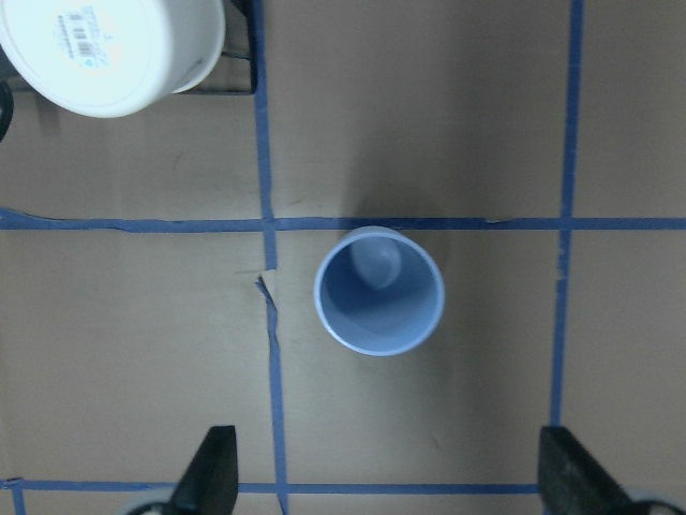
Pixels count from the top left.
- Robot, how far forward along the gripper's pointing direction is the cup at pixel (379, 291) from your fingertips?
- Roughly 23.1 cm ahead of the tips.
